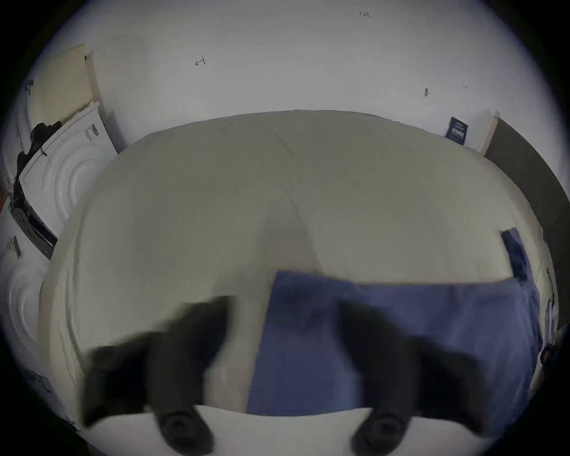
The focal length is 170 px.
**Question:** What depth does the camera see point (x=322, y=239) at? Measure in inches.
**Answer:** Approx. 6.7 in

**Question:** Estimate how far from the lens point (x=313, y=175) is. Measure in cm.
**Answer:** Approx. 24.1 cm

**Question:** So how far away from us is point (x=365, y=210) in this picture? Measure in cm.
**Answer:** Approx. 19.5 cm

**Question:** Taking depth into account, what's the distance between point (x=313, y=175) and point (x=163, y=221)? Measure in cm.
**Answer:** Approx. 23.2 cm

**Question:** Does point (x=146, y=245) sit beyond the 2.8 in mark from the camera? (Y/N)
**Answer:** Y

